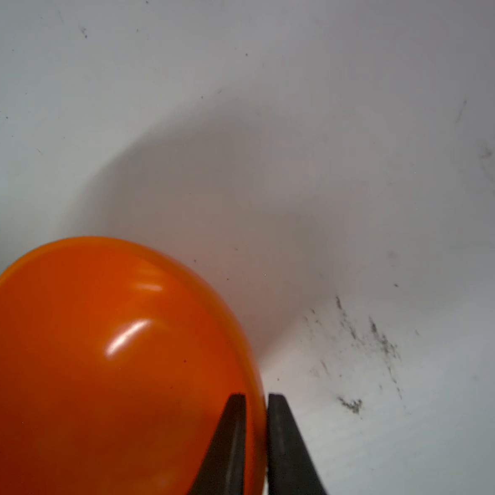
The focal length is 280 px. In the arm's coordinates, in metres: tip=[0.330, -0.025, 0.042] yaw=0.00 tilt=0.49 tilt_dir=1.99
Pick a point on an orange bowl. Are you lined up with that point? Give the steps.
Orange bowl: at (108, 359)
Going straight down, the gripper lands at: (269, 363)
Offset right in the picture ≈ -0.071 m
Offset up in the picture ≈ 0.002 m
Picture right, in the arm's axes = (cos(yaw), sin(yaw)) = (cos(0.00), sin(0.00)) = (1.000, 0.000)
Picture up, in the arm's axes = (-sin(yaw), cos(yaw)) = (0.000, 1.000)
Move = offset right × picture right + offset up × picture up = -0.071 × (1.000, 0.000) + 0.002 × (0.000, 1.000) = (-0.071, 0.002) m
Target = tip + move = (0.330, -0.025) + (-0.071, 0.002) = (0.259, -0.023) m
Distance to move = √((-0.071)² + 0.002²) = 0.071 m
Lined up (within 0.02 m)? 0.071 ≥ 0.02, so no
